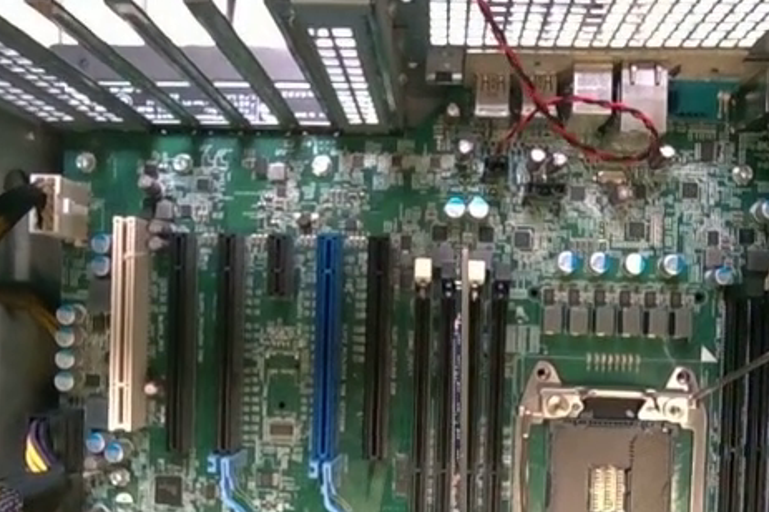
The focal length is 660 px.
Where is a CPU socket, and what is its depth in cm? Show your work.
Location: (610, 486)
Endpoints: (513, 488), (703, 495)
Span in the image = √((703 - 513)² + (495 - 488)²) = 190 px
Real span ≈ 7.8 cm
Depth = focal length · real span / span in the image = 660 · 7.8 / 190 = 27.1 cm
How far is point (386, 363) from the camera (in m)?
0.266
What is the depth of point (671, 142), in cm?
26.5
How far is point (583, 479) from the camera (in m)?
0.267
